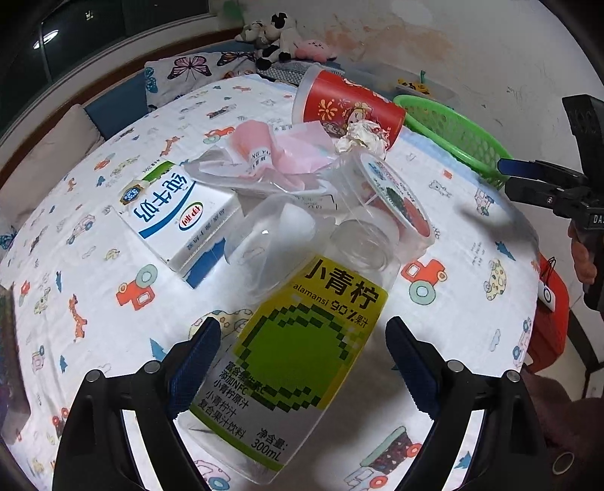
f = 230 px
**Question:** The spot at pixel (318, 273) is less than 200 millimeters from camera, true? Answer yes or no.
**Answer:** Yes.

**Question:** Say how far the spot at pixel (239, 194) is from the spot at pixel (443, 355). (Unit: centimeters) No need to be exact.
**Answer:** 18 centimeters.

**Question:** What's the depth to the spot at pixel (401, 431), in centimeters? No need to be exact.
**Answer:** 10 centimeters.

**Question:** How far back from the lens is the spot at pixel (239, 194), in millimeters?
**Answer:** 142 millimeters.

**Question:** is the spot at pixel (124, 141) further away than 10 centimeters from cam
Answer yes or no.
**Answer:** Yes.

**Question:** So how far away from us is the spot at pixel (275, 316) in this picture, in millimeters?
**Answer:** 101 millimeters.

